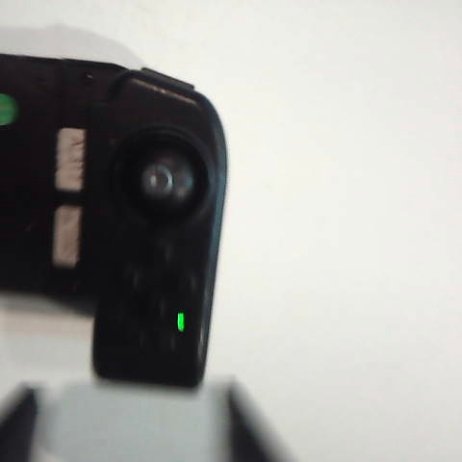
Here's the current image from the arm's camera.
(1) Hey, is the hand aimed at the remote control at <55, 177> to within about 1.7cm? Answer yes or no.
Solution: No.
(2) Distance of the remote control at <55, 177> from the lens? Report lengths in centimetres.
Solution: 14
